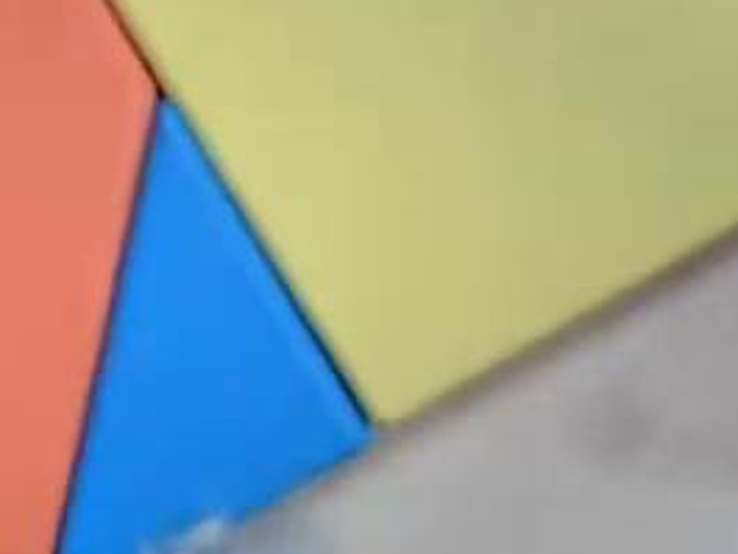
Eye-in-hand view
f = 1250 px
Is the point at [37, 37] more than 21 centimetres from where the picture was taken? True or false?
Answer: false
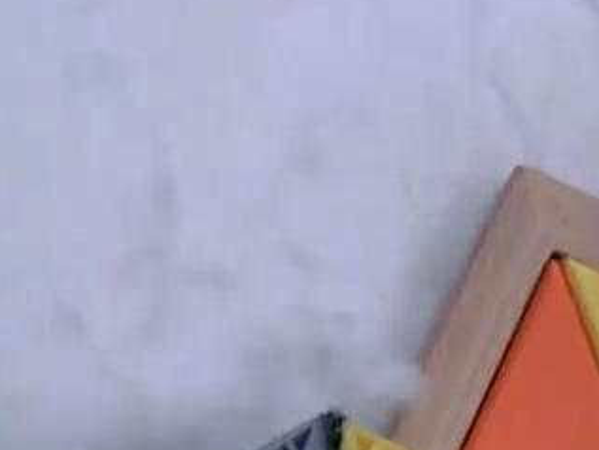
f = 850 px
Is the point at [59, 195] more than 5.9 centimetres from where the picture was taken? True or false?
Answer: true
